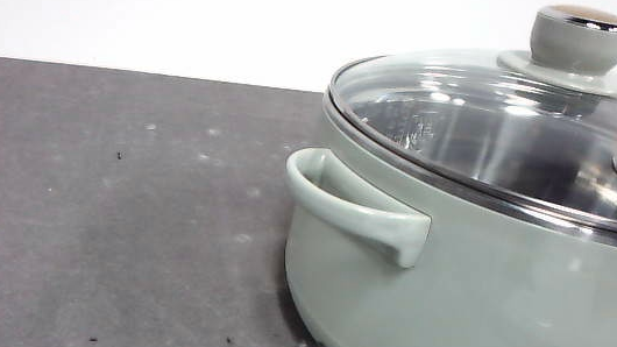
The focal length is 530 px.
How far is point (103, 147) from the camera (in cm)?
49.6
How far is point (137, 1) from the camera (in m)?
0.671
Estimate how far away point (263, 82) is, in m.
0.772
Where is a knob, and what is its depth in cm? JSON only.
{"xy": [580, 40], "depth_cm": 25.0}
